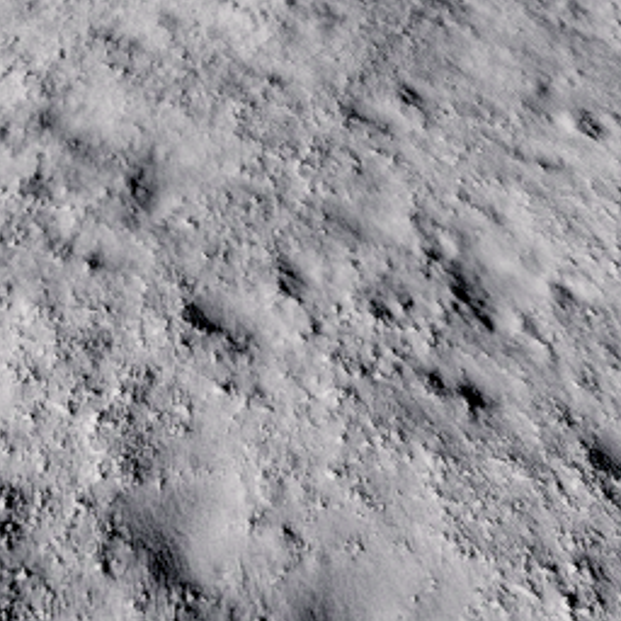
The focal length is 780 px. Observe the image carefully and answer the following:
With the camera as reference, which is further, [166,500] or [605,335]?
[605,335]

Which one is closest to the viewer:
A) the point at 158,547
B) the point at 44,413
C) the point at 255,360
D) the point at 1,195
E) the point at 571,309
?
the point at 158,547

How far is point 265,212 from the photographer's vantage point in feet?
30.6

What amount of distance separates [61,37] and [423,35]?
5.64 meters

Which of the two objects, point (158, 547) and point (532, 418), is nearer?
point (158, 547)

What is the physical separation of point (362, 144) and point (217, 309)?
338cm

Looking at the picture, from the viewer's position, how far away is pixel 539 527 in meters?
6.78

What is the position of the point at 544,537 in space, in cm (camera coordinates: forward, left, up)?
(672, -195, -178)

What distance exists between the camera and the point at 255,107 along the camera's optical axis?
35.0 ft

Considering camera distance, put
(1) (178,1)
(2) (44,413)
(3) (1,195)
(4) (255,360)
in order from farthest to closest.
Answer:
(1) (178,1) → (3) (1,195) → (4) (255,360) → (2) (44,413)

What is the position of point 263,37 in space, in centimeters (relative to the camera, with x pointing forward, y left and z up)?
(1186, 76, 432)

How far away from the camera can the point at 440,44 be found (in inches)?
479

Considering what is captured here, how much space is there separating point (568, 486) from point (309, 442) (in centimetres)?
229

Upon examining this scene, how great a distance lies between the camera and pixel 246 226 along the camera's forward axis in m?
9.12

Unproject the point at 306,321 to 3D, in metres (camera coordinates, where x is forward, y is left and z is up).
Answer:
(8.21, 0.00, -0.05)

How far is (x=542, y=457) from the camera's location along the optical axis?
284 inches

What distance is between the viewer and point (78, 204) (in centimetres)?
918

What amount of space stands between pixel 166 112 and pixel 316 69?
94.6 inches

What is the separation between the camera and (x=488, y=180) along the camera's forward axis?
9.93m

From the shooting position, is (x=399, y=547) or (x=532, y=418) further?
(x=532, y=418)

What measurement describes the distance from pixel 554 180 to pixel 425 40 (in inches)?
150

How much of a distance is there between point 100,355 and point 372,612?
10.9 feet

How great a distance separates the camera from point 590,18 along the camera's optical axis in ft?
43.3
